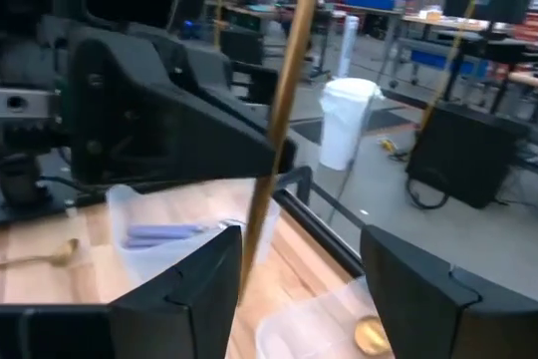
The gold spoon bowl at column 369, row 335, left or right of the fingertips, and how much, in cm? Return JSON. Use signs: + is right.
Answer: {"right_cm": 8.9}
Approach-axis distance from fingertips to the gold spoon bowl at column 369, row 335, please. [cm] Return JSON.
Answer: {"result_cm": 17.0}
